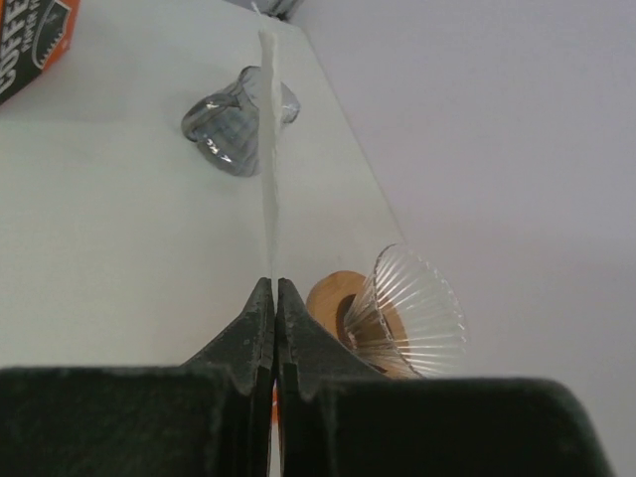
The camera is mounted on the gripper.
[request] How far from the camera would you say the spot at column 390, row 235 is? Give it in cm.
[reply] Its depth is about 67.9cm.
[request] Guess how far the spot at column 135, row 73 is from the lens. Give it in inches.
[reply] 18.4in from the camera.
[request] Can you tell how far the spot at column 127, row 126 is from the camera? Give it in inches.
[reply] About 16.8in from the camera.
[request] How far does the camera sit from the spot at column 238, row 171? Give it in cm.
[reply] I'd estimate 48.7cm.
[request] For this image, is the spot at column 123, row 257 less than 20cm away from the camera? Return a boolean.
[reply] false
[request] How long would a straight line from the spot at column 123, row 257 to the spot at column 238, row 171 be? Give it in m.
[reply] Approximately 0.175m.
